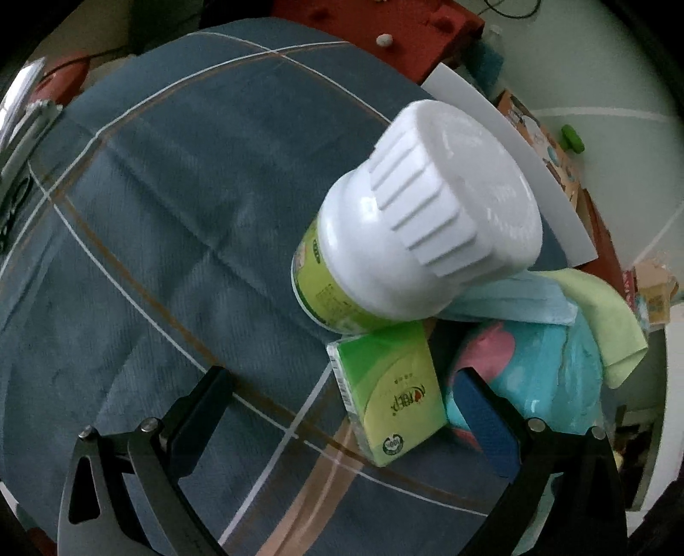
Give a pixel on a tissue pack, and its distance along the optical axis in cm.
389,394, 11.0 centimeters
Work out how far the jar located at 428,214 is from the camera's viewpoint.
4.6 centimeters from the camera.
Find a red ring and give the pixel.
I can't see the red ring here.
